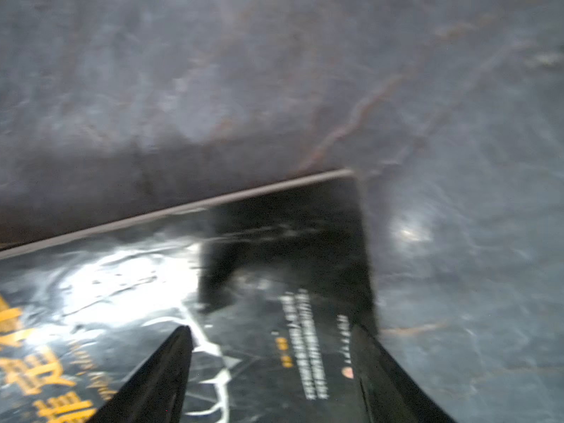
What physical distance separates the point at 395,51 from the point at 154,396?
0.13m

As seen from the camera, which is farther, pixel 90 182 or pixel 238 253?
pixel 90 182

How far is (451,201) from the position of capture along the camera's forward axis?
9.7 cm

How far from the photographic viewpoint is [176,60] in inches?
3.94

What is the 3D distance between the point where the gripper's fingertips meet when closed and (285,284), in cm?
2.1

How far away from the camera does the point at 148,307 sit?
0.10 meters

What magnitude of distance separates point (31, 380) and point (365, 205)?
0.582 ft

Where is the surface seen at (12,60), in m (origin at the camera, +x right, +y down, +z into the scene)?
(-0.144, -0.076, 0.117)

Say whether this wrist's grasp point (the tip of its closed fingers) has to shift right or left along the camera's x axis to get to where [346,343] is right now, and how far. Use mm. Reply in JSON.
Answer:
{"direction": "right", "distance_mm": 34}

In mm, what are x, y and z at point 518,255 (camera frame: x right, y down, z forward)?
(93, 16, 99)

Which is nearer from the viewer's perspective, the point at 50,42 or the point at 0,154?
the point at 50,42

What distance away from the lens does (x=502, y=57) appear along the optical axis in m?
0.08

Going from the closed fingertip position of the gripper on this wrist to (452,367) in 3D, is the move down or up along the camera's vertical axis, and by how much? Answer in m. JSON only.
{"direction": "down", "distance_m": 0.024}

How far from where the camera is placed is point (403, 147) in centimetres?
9.4

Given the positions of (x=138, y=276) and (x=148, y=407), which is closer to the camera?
(x=148, y=407)

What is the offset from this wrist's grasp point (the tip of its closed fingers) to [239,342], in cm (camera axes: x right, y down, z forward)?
(-1.3, 0.9, 1.4)

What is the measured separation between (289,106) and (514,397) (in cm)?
16.4

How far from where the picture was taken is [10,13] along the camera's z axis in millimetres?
109

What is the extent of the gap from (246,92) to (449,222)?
0.10m

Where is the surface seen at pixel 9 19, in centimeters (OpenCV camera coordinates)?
(-13.7, -9.0, 11.0)

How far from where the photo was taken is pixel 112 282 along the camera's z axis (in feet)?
0.32

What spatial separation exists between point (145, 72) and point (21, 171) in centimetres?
11.6

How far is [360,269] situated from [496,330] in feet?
0.23

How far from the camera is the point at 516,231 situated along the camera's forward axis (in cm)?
9.6

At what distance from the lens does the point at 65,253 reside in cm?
9.1

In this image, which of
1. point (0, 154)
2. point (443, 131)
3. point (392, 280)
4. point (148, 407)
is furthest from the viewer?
point (0, 154)

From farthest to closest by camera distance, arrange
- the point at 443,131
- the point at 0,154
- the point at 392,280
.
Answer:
the point at 0,154 → the point at 392,280 → the point at 443,131
